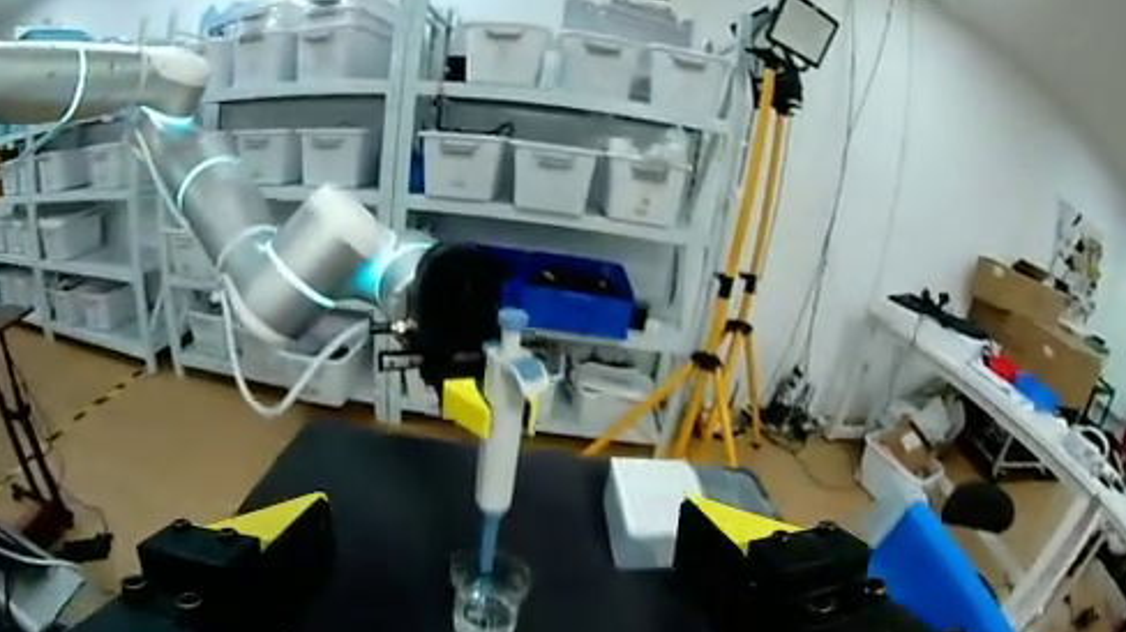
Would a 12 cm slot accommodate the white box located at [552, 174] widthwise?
No.
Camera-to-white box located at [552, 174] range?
Around 153 cm.
